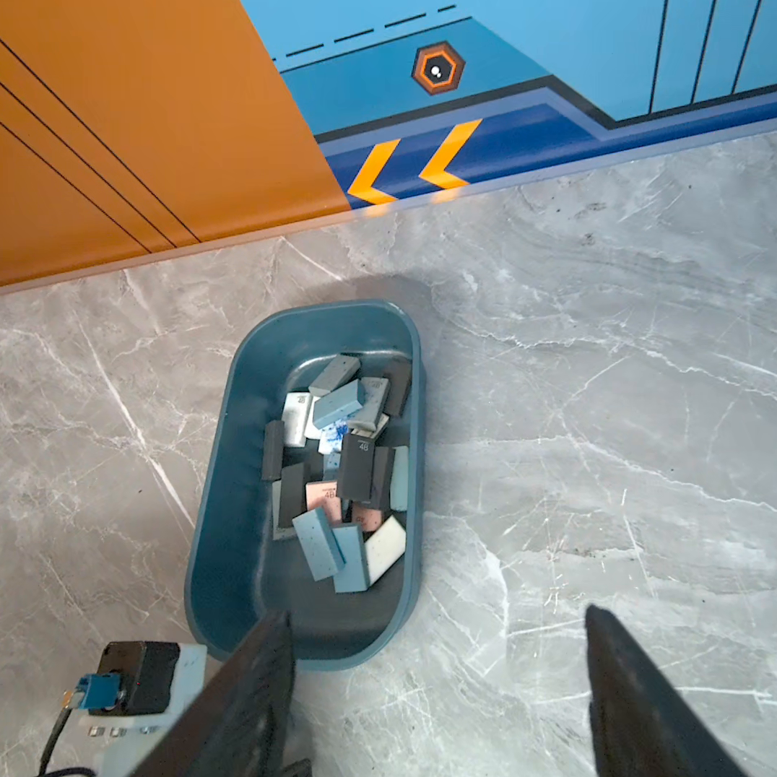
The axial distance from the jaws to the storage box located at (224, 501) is 226 millimeters.
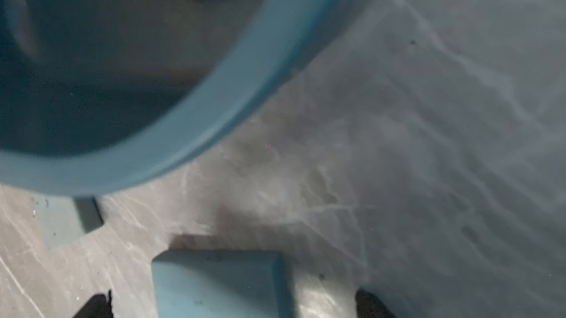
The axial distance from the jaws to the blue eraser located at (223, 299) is 9 millimeters.
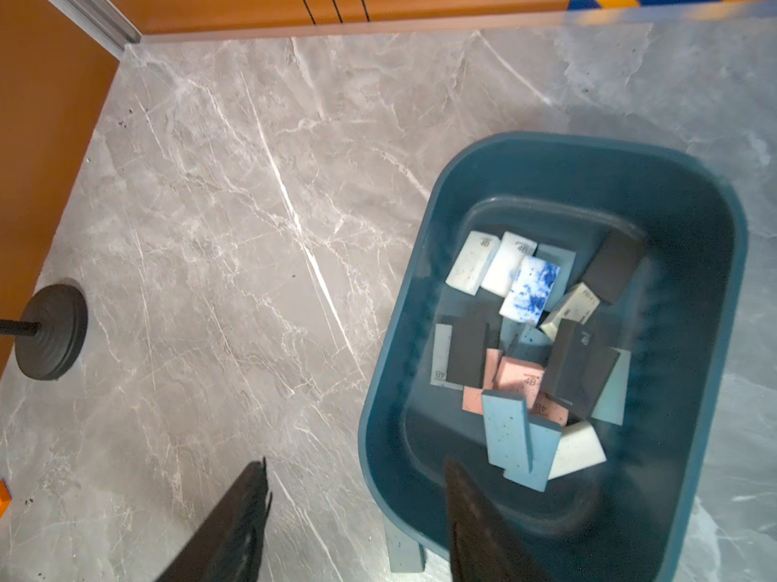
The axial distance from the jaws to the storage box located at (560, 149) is 166 millimeters.
